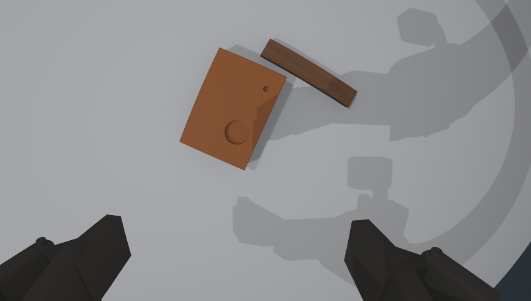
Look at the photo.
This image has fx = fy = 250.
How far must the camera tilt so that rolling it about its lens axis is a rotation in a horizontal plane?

11°

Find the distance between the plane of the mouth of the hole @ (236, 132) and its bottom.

4 millimeters

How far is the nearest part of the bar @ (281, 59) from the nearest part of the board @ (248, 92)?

7 millimeters

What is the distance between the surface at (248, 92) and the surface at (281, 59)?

38 millimeters

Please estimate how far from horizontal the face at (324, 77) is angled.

0°

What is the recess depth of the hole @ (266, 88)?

3 millimeters

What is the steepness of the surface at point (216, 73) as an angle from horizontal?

0°

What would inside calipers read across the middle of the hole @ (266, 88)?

5 millimeters

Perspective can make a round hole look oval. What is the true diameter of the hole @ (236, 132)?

19 millimeters

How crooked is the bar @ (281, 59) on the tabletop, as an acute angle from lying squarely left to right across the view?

29°

